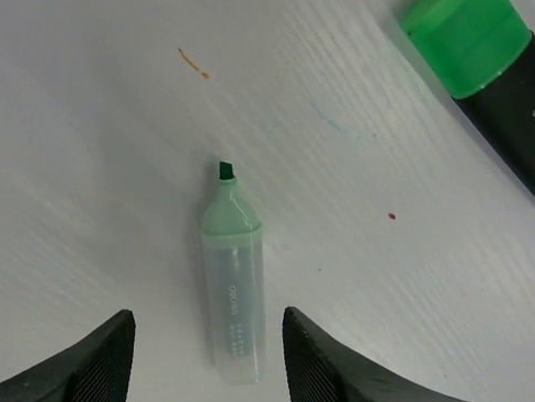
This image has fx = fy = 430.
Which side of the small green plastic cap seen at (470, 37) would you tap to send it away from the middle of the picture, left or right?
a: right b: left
b

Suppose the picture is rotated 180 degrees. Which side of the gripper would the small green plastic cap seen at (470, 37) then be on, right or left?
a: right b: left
b

